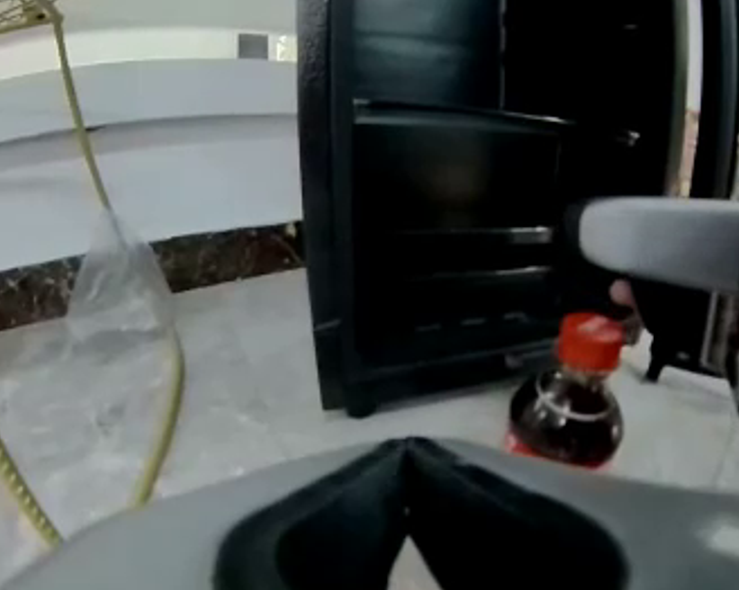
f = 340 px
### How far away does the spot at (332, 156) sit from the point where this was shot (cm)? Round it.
21 cm

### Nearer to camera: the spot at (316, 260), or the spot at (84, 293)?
the spot at (316, 260)

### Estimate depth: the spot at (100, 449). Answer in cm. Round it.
26 cm

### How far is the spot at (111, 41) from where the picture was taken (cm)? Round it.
51 cm

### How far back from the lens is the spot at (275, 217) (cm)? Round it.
64 cm

